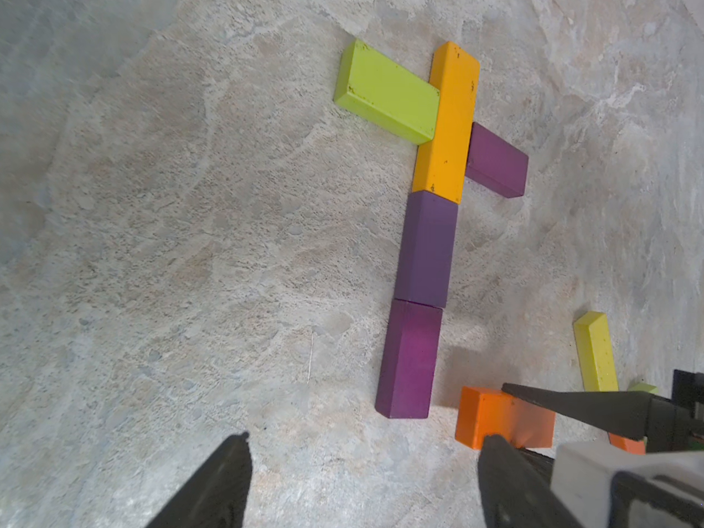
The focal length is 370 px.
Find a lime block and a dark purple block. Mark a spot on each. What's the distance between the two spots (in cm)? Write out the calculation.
Lime block: at (388, 91), depth ≈ 19.9 cm
Dark purple block: at (425, 247), depth ≈ 21.1 cm
Gap in the image plane ≈ 8.2 cm
Depth gap = 21.1 - 19.9 = 1.2 cm
Straight-line distance = √(gap in the image plane² + depth gap²) = √(8.2² + 1.2²) = 8.3 cm
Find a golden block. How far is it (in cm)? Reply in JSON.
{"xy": [449, 124], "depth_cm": 22.2}
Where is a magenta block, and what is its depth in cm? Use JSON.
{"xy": [409, 359], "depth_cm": 20.1}
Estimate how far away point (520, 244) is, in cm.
27.6
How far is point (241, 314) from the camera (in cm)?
16.7
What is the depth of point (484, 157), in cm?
23.9
